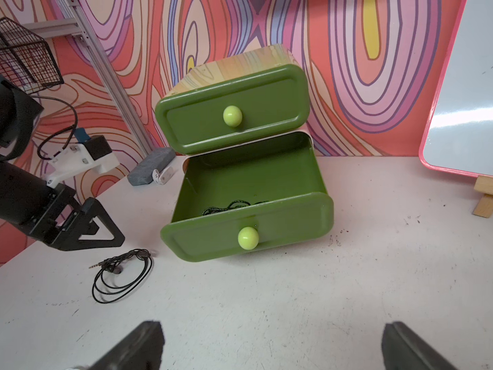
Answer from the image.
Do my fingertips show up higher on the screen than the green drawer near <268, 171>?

No.

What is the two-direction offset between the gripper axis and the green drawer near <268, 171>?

Move 0.017 meters left and 0.040 meters down.

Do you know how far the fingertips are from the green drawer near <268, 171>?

I estimate 0.313 meters.

